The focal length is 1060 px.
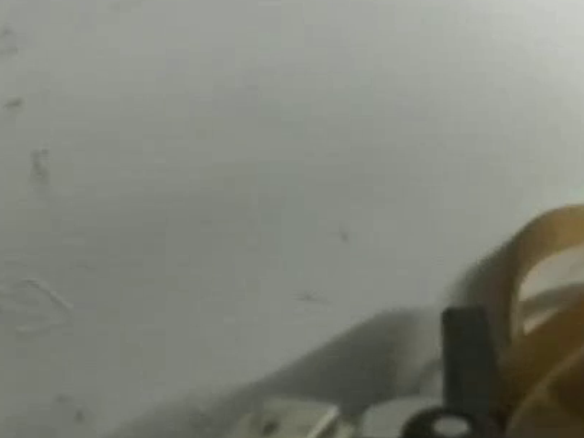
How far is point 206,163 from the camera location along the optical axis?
0.175 meters

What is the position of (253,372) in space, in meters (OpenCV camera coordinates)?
(-0.006, 0.027, 0.186)

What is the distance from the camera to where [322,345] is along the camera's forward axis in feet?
0.601

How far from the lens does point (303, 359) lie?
0.605ft

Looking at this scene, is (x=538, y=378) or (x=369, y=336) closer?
(x=538, y=378)

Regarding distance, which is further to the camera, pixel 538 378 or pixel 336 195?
pixel 336 195

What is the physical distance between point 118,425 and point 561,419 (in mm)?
93

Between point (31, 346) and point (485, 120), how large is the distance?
3.38 inches

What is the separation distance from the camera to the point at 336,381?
185 millimetres

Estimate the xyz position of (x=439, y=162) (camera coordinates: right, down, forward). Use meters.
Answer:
(0.024, -0.009, 0.172)

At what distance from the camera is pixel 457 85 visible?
16.8cm

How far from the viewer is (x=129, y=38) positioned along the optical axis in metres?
0.170

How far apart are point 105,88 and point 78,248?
0.090 ft

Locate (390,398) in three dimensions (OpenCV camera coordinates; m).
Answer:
(0.017, 0.032, 0.186)

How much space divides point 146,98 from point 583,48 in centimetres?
6.9

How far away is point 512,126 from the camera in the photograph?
6.65 inches

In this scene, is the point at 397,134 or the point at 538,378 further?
the point at 397,134

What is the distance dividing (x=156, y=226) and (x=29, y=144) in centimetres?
2.3

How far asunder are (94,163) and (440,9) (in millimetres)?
60

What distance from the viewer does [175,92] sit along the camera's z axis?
17.2 centimetres

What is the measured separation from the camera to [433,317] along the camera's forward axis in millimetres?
180
